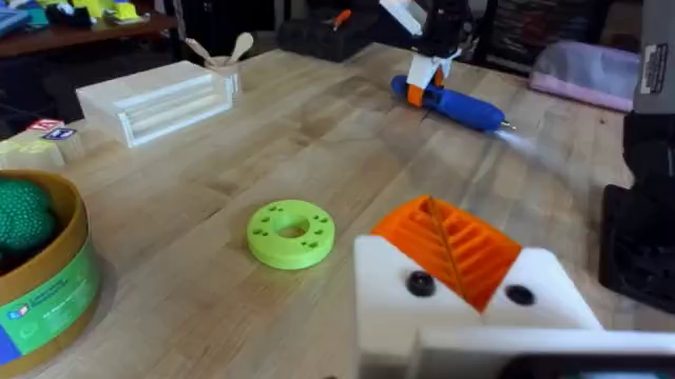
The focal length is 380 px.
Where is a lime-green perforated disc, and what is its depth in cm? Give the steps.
Position in the image: (291, 226)
Opposite edges: (247, 234), (333, 234)
Size in pixels = 333 - 247 = 86 px
True size ≈ 8.7 cm
Depth = focal length · true size / size in pixels = 380 · 8.7 / 86 = 38.4 cm
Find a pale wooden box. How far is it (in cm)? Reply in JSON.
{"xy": [139, 105], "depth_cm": 55.0}
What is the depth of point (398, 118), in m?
0.67
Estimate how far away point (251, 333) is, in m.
0.32
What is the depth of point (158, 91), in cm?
58.0
